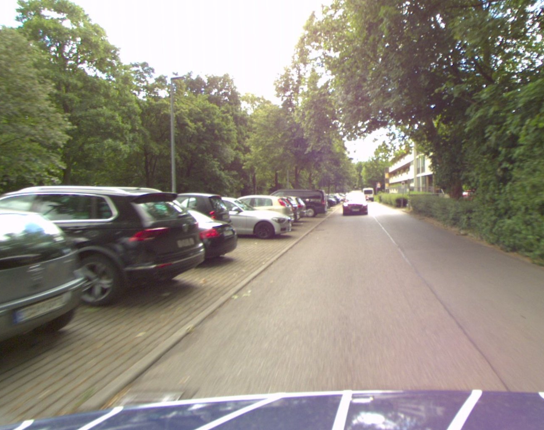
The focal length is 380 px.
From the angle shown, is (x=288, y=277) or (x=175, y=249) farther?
(x=288, y=277)

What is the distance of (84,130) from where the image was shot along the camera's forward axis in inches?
1048

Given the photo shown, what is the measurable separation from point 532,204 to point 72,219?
7.55 metres

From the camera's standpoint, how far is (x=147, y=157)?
116 feet

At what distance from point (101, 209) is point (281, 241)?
834 centimetres

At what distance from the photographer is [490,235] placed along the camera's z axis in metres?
8.85

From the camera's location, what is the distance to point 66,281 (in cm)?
463

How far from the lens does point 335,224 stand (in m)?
20.4

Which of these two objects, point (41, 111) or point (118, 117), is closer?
point (41, 111)

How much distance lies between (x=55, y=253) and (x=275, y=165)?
2531 centimetres

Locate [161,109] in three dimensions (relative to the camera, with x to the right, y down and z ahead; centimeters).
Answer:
(-830, -843, 3256)

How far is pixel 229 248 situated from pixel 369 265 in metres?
3.18

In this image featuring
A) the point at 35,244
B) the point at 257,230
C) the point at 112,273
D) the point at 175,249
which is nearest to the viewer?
the point at 35,244

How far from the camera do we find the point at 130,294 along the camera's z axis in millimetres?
5685

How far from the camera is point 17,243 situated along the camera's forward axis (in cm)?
473

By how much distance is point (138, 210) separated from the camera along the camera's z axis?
607cm

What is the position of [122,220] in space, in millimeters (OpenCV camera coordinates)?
(-1947, 59, 5779)

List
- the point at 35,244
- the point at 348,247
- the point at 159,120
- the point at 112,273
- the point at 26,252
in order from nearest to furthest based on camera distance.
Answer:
the point at 35,244, the point at 26,252, the point at 112,273, the point at 348,247, the point at 159,120

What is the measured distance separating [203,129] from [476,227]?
92.1 feet

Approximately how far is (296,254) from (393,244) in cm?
317

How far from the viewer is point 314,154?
28.5 metres

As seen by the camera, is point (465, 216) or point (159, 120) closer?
point (465, 216)

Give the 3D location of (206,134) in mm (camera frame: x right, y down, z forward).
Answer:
(-5368, -7168, 35636)
